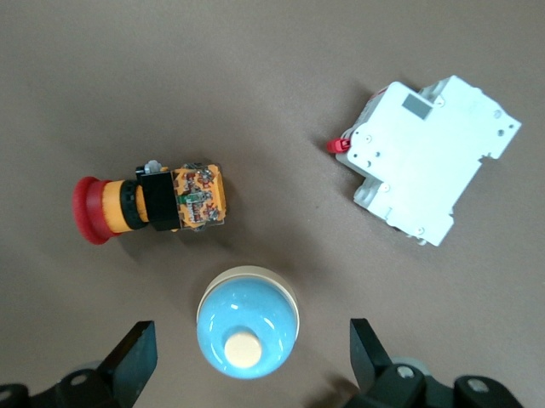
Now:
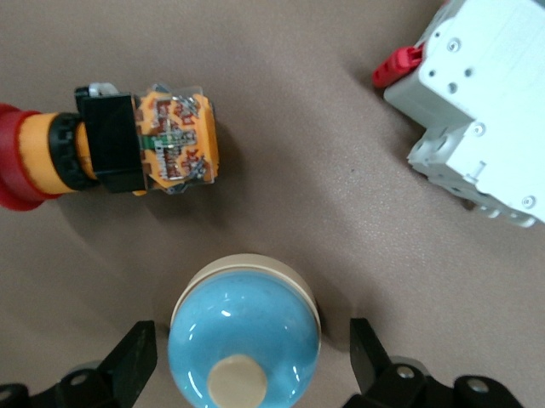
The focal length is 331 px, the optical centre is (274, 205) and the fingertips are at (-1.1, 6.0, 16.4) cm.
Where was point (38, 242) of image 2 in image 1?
[103, 263]
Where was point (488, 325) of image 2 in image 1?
[416, 308]
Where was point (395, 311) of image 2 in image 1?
[351, 301]
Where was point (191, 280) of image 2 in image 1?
[208, 285]
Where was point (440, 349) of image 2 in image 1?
[384, 326]
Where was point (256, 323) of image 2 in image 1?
[254, 311]
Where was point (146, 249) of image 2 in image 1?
[178, 265]
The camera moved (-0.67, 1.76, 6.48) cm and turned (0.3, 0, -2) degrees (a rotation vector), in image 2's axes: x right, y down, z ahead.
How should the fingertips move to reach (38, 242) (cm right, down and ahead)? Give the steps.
Same point in image 1: (103, 263)
Lens distortion: small
Without the rotation = (103, 263) rotated by (-0.3, 0, 2) degrees = (101, 259)
Parallax in x = 101 - 38 = 63 px
Pixels from centre = 101 - 274 = -173 px
Depth = (focal length * move right - pixels from centre * move ahead) / parallax = (331 * (-0.67) - (-173) * 6.48) / 63 = (-221.77 - (-1121.04)) / 63 = 899.27 / 63 = 14.3 cm
Right of the camera = (x - centre x) * depth / focal length = (38 - 274) * 14.3 / 331 = -10.2 cm
Down from the camera = (y - centre y) * depth / focal length = (242 - 205) * 14.3 / 331 = 1.6 cm
Offset = (right, down, depth) - fingertips = (-10.2, 1.6, 14.3) - (-1.1, 6.0, 16.4) = (-9.1, -4.4, -2.1) cm
If I closed now, would that point be between the fingertips? no
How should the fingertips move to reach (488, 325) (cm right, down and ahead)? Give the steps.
Same point in image 1: (416, 308)
Lens distortion: small
Without the rotation = (416, 308) rotated by (-0.3, 0, 2) degrees = (413, 315)
Parallax in x = 413 - 488 = -75 px
Pixels from centre = 413 - 274 = 139 px
Depth = (focal length * move right - pixels from centre * move ahead) / parallax = (331 * (-0.67) - 139 * 6.48) / (-75) = (-221.77 - 900.72) / (-75) = -1122.49 / (-75) = 15.0 cm
Right of the camera ≈ 9.9 cm
Down from the camera ≈ 5.5 cm
Offset = (right, down, depth) - fingertips = (9.9, 5.5, 15.0) - (-1.1, 6.0, 16.4) = (11.0, -0.5, -1.4) cm
If I closed now, would that point be between the fingertips? no
